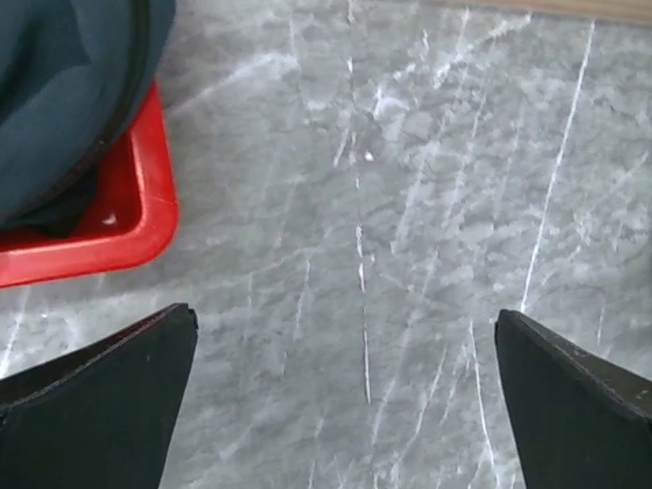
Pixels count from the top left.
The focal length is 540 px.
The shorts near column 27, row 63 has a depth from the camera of sixteen centimetres.
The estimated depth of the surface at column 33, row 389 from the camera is nine centimetres.
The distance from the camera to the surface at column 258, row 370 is thirty centimetres.
